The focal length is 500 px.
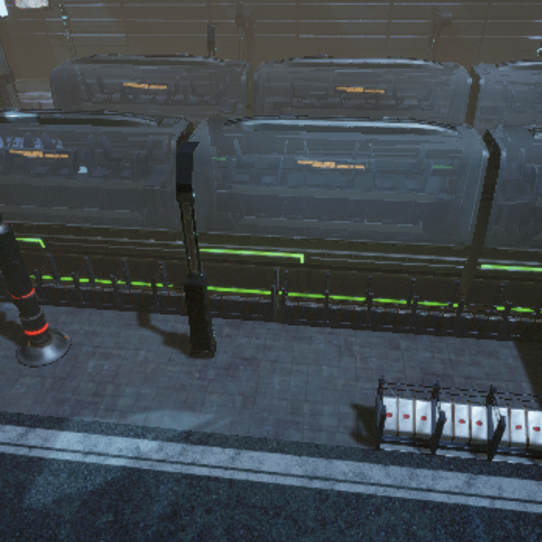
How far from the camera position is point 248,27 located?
107 ft

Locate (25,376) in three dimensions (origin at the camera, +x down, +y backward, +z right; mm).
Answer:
(2767, -13046, -6461)

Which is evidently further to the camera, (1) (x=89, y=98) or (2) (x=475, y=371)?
(1) (x=89, y=98)

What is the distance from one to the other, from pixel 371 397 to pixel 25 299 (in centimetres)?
904

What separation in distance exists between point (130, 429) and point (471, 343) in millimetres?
9277

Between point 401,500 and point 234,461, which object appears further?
point 234,461

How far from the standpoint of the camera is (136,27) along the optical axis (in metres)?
34.6

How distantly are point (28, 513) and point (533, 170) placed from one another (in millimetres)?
14524

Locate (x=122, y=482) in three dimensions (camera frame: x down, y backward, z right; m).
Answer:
(4.49, -10.56, -3.17)

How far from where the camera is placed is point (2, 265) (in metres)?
12.0

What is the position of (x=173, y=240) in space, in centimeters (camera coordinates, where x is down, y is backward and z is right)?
(-93, -1520, -298)

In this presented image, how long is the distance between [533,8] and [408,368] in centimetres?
2901

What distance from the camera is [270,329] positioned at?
47.3 feet

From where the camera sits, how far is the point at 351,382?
12.8 meters

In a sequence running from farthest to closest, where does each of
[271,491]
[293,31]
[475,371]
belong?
[293,31] > [475,371] > [271,491]

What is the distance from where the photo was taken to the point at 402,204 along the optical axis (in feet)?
53.7

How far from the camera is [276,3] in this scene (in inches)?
1292

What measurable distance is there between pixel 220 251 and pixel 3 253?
5.88m

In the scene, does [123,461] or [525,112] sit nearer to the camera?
[123,461]

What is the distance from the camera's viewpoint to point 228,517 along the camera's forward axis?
9906 millimetres

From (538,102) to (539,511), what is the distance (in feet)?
51.4

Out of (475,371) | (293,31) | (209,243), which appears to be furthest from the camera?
(293,31)

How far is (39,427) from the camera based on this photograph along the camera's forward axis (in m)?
11.7
